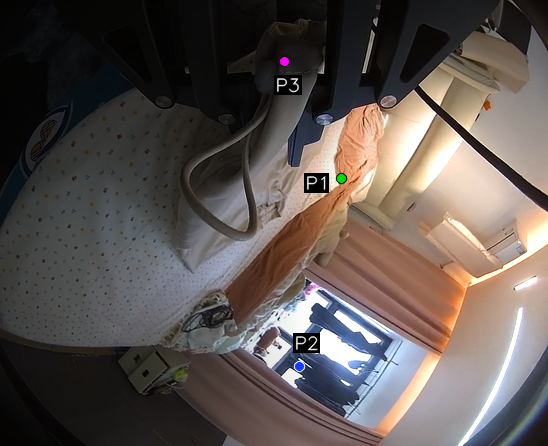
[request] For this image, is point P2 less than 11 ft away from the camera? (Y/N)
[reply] Y
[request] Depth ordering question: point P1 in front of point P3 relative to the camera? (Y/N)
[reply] N
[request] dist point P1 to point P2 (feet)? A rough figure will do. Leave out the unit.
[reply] 7
